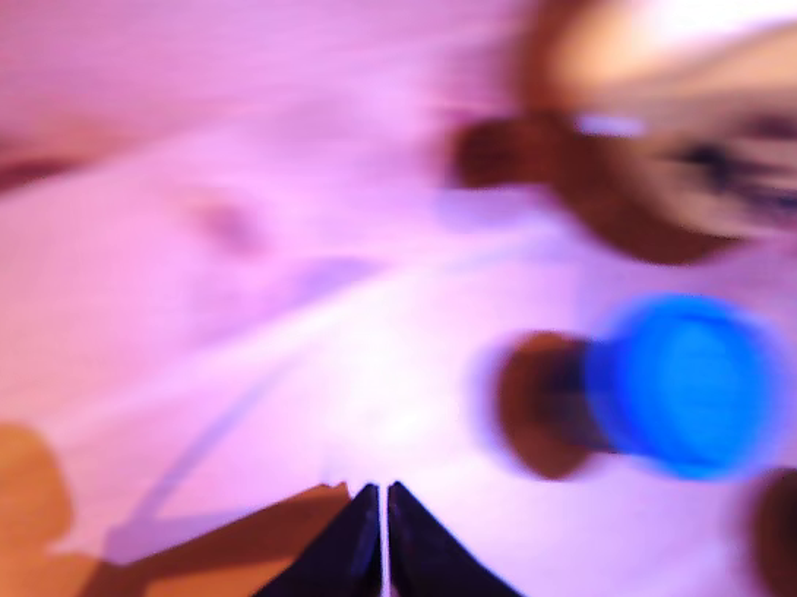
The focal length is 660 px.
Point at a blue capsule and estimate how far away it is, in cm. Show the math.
Position in the image: (680, 384)
Edge pixels: (630, 317), (742, 463)
Size in pixels = √((742 - 630)² + (463 - 317)²) = 184 px
Physical size ≈ 3.7 cm
Depth = focal length · physical size / size in pixels = 660 · 3.7 / 184 = 13.3 cm
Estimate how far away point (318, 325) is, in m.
0.160
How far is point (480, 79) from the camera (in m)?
0.178
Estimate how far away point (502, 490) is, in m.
0.166
